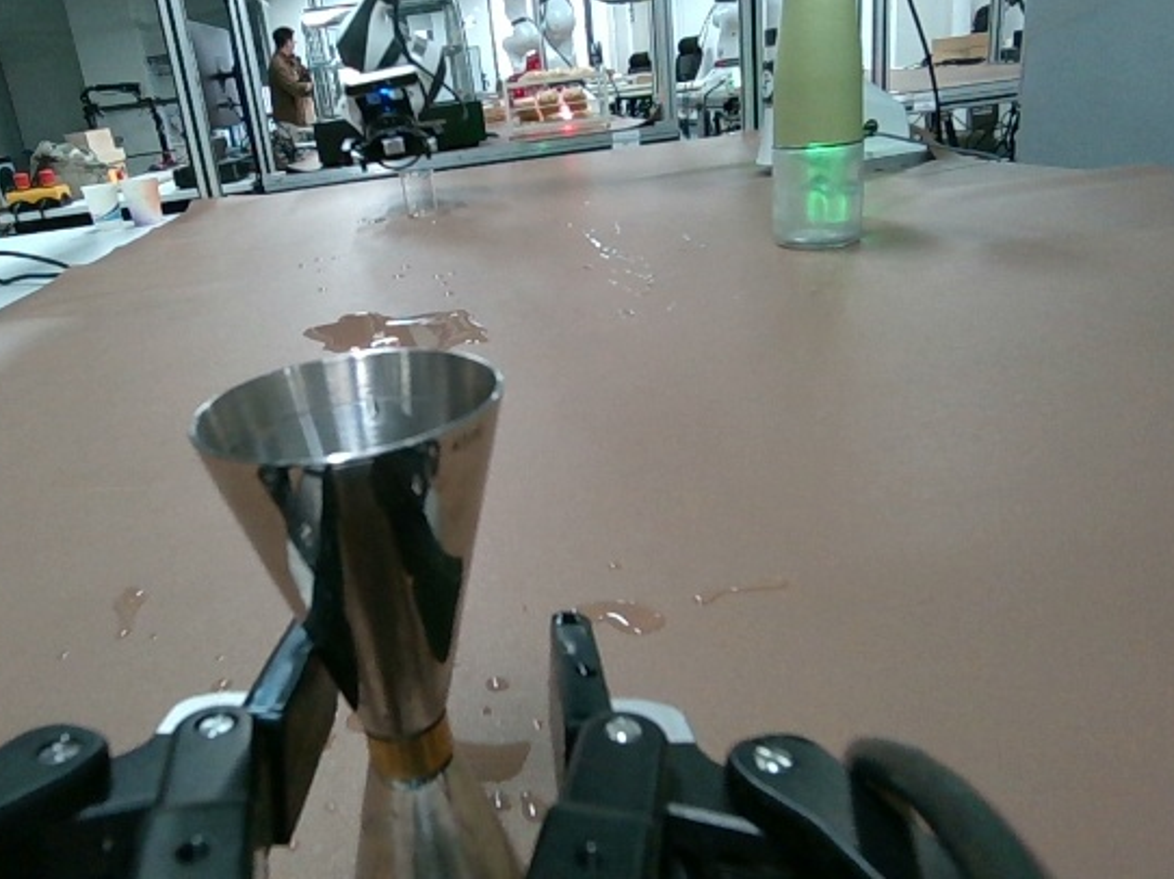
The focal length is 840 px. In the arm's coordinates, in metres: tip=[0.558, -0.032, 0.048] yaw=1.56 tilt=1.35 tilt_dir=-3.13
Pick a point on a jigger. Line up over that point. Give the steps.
Jigger: at (345, 462)
Going straight down, the gripper lands at: (441, 685)
Offset right in the picture ≈ 0.001 m
Offset up in the picture ≈ -0.044 m, after correcting for the viewing angle (in raw pixels, the point is above the landing spot)
Picture right, in the arm's axes = (cos(yaw), sin(yaw)) = (cos(1.56), sin(1.56)) = (0.011, 1.000)
Picture up, in the arm's axes = (-sin(yaw), cos(yaw)) = (-1.000, 0.011)
Move = offset right × picture right + offset up × picture up = 0.001 × (0.011, 1.000) + (-0.044) × (-1.000, 0.011) = (0.044, 0.001) m
New position = tip + move = (0.558, -0.032) + (0.044, 0.001) = (0.602, -0.031) m
Distance to move = √(0.044² + 0.001²) = 0.044 m
Lined up already (within 0.02 m)? 0.044 ≥ 0.02, so no
